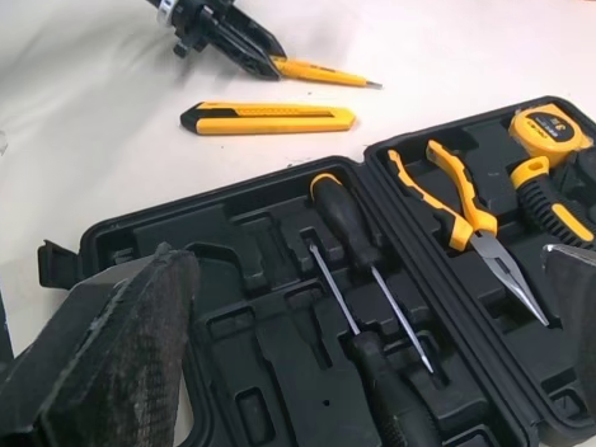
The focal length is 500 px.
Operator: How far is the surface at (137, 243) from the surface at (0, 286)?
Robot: around 3.8 in
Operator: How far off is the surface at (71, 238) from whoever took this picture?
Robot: around 14.2 in
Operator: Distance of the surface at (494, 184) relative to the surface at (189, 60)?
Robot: around 12.7 in
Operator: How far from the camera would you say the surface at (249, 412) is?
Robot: around 10.4 in
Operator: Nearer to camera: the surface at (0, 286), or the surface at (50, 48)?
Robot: the surface at (0, 286)
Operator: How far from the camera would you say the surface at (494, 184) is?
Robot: around 13.4 in
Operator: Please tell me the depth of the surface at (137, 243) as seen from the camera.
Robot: around 12.8 in
